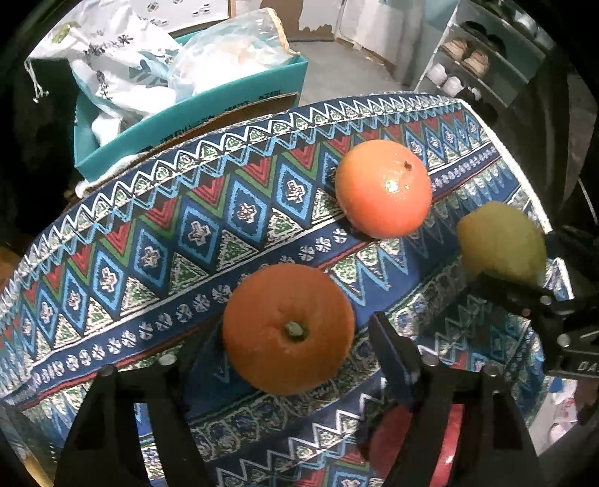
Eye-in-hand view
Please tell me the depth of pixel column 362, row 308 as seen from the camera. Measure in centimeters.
About 14.5 centimeters
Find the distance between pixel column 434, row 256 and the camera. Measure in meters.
About 0.167 meters
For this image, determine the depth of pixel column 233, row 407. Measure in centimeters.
About 11.0 centimeters
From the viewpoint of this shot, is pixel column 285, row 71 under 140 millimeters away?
No
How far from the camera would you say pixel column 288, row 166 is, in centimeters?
About 15.5 centimeters
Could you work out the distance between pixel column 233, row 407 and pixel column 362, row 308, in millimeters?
About 104 millimeters
